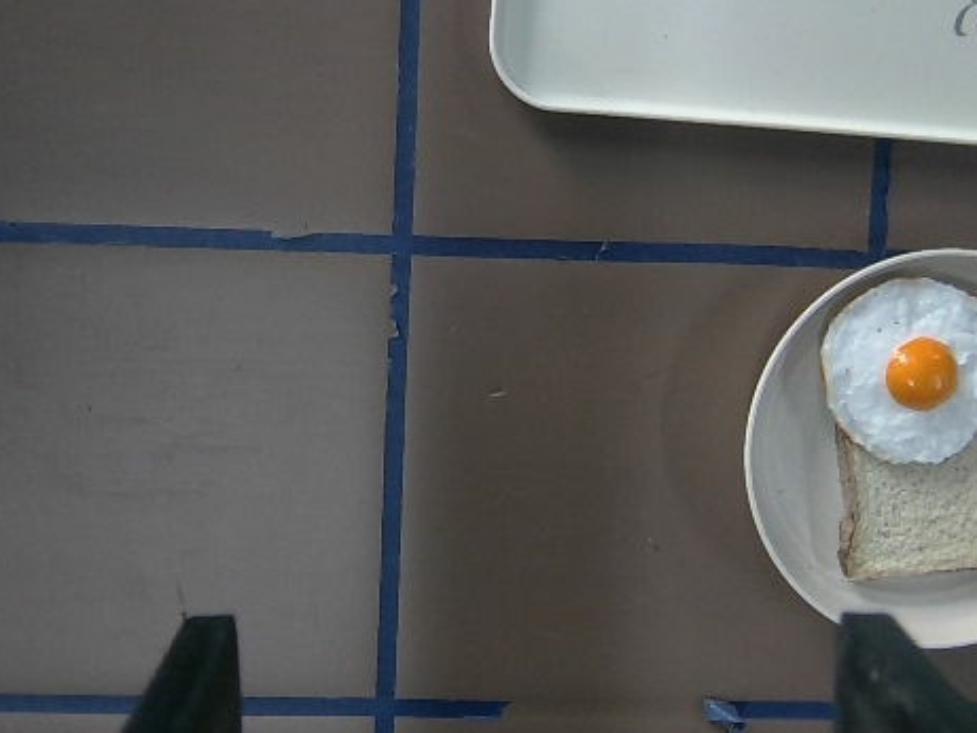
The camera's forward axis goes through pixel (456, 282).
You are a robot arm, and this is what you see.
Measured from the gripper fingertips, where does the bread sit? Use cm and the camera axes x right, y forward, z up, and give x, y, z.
(24.8, 33.3, -5.7)
